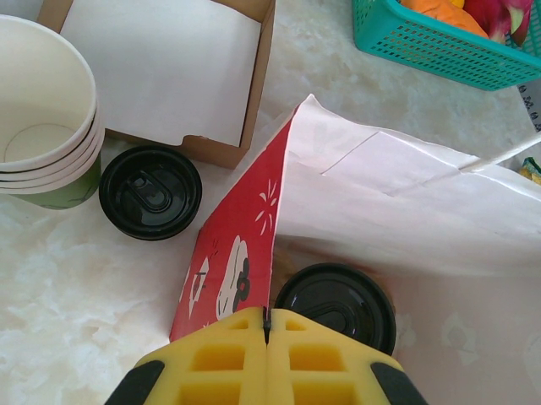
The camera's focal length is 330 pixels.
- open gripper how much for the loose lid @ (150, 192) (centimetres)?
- A gripper closing on the loose lid @ (150, 192) needs an opening of about 8.9 centimetres.
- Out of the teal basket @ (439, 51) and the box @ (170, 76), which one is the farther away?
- Of the teal basket @ (439, 51) and the box @ (170, 76), the camera is farther from the teal basket.
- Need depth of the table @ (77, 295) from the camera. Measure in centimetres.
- The table @ (77, 295) is at a depth of 29.3 centimetres.
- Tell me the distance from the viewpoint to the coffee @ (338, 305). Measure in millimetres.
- Relative to the camera, the coffee @ (338, 305) sits at a depth of 240 millimetres.
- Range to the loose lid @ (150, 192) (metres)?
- The z-distance from the camera to the loose lid @ (150, 192) is 0.317 metres.
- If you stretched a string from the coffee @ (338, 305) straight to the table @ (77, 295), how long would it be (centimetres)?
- The coffee @ (338, 305) and the table @ (77, 295) sit about 22.7 centimetres from each other.
